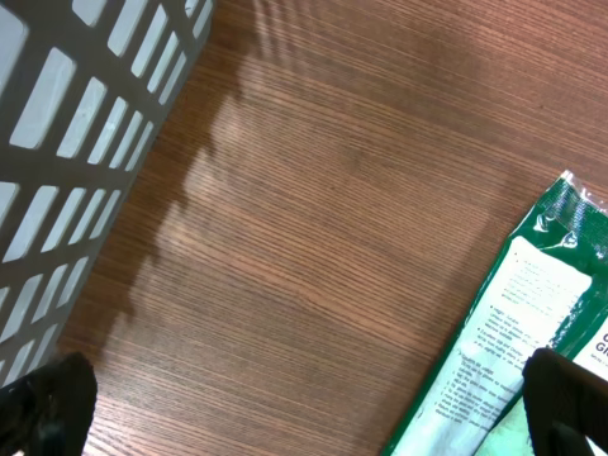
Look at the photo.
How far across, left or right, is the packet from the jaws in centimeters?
16.5 cm right.

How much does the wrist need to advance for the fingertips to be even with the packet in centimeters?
13.3 cm.

